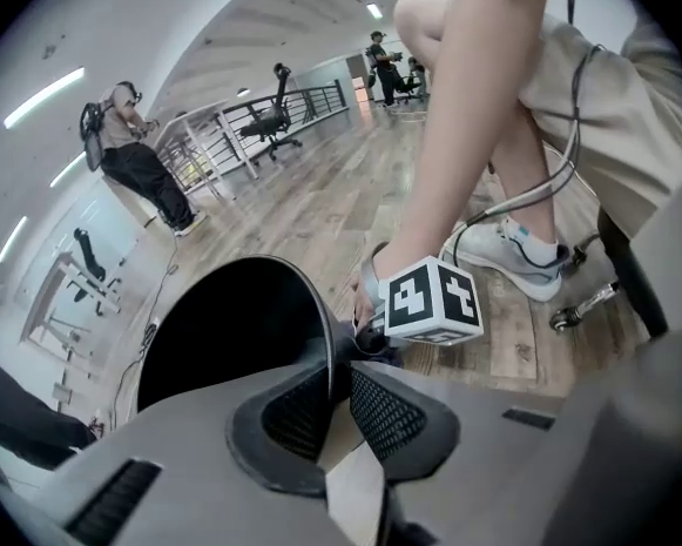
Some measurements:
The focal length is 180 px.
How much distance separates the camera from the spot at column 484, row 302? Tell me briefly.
About 30.5cm.
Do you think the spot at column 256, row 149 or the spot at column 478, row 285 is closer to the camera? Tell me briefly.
The spot at column 478, row 285, by the look of it.
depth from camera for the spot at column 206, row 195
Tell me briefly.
Somewhere near 207.2cm.
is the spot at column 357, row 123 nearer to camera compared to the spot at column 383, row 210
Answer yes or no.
no
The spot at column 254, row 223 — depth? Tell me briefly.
83.1cm from the camera.
